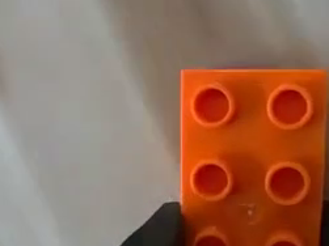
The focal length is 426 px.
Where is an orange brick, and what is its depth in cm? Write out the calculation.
Location: (252, 200)
Edges: (181, 209), (321, 209)
Apparent size = 321 − 181 = 140 px
Physical size ≈ 2.9 cm
Depth = focal length × physical size ÷ apparent size = 426 × 2.9 ÷ 140 = 8.8 cm
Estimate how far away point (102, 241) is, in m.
0.118
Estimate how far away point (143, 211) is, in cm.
11.4
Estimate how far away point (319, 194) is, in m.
0.086
